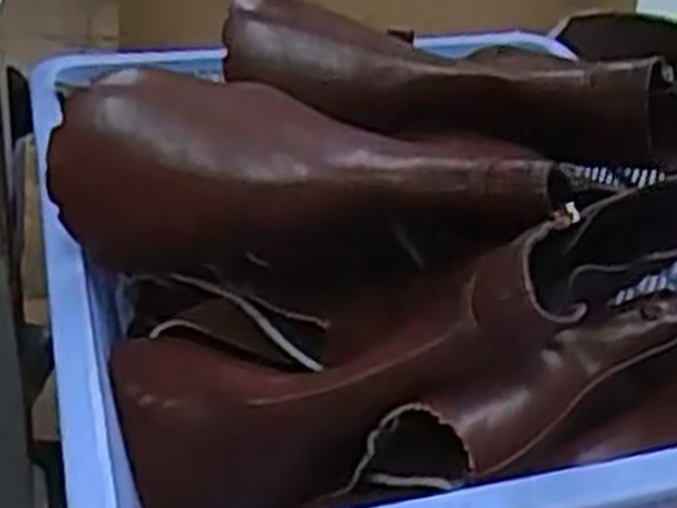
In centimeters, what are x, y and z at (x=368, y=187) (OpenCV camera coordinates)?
(1.4, -3.1, 53.0)

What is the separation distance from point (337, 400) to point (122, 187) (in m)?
0.160

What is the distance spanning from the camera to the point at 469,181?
1.656 ft

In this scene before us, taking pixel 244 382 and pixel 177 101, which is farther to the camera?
pixel 177 101

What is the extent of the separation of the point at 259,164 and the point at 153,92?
63 millimetres

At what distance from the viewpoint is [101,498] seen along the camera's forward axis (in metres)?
0.414

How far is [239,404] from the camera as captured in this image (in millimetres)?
490

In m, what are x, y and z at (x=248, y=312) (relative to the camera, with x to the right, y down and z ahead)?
(-0.047, 0.031, 0.600)

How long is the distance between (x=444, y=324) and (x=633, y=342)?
10.7cm

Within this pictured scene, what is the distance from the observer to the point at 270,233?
0.577 metres

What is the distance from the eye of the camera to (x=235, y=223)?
0.570 m

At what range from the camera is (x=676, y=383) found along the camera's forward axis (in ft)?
1.626

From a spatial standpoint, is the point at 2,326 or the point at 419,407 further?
the point at 2,326

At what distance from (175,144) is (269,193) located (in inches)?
1.95

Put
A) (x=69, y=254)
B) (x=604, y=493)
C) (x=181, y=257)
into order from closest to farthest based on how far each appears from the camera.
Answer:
(x=604, y=493)
(x=69, y=254)
(x=181, y=257)

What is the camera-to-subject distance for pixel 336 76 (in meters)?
0.612

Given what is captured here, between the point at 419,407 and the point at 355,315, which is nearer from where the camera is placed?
the point at 419,407

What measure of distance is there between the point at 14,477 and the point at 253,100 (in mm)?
314

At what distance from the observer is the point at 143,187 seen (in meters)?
0.548

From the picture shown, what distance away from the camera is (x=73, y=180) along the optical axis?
548 mm

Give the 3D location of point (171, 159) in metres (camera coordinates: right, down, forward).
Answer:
(-0.076, -0.043, 0.526)

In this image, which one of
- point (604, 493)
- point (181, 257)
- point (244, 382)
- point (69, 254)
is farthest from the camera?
point (181, 257)

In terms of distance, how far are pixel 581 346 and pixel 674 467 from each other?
77 mm
